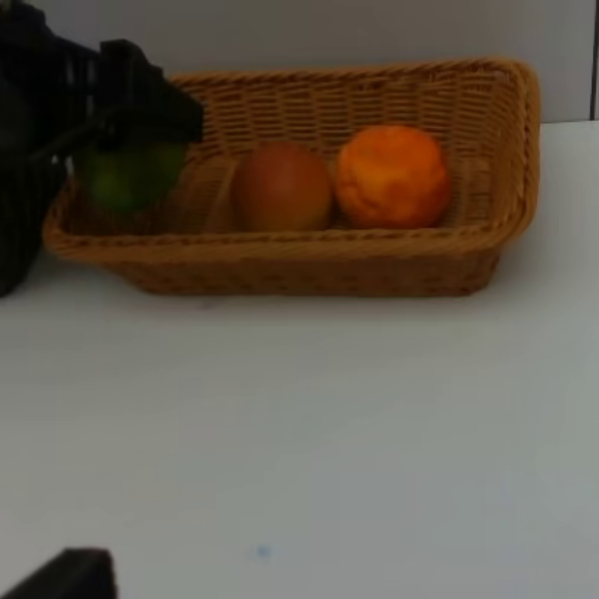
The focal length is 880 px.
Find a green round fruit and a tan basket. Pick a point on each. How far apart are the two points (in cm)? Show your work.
Green round fruit: pixel (125, 180), depth: about 53.0 cm
Tan basket: pixel (184, 246), depth: about 50.5 cm
Offset in the image plane: about 5.8 cm
Depth offset = 53.0 - 50.5 = 2.5 cm
Distance = sqrt(offset in the image plane^2 + depth offset^2) = sqrt(5.8^2 + 2.5^2) = 6.3 cm
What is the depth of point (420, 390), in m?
0.50
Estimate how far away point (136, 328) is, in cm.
56.0
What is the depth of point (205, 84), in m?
0.64
